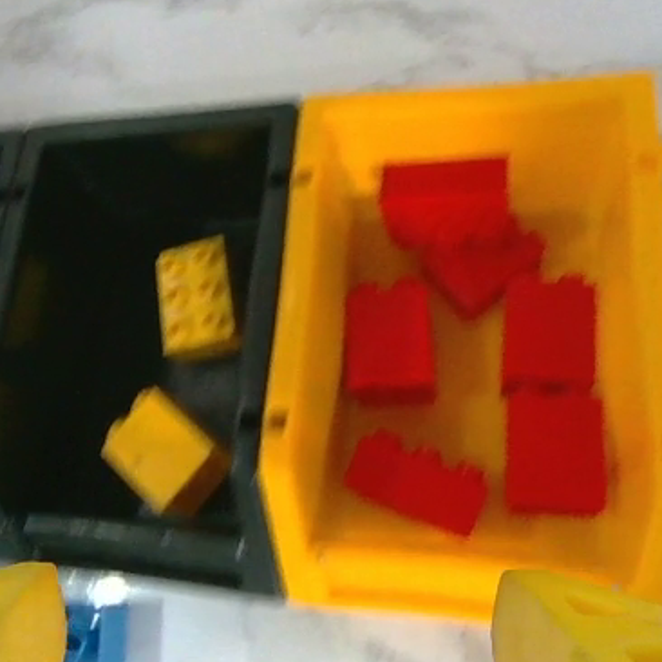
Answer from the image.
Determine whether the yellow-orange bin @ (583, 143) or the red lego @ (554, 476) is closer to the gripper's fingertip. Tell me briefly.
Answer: The red lego is the nearer one.
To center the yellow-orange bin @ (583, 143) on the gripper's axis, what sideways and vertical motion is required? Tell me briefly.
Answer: Move the gripper 4.2 inches right and 1.1 inches up.
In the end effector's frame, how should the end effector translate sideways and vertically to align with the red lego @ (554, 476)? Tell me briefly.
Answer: You'd move 3.6 inches right and 2.9 inches down.
